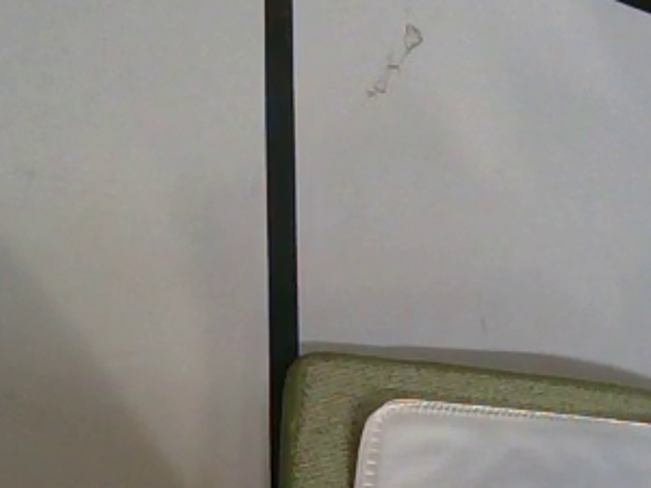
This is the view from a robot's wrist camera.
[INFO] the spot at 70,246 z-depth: 8.6 centimetres
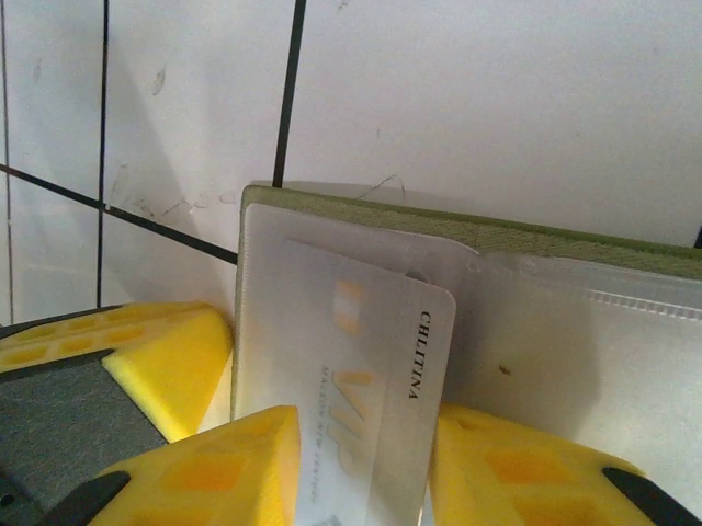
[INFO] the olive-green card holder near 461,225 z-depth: 9.1 centimetres
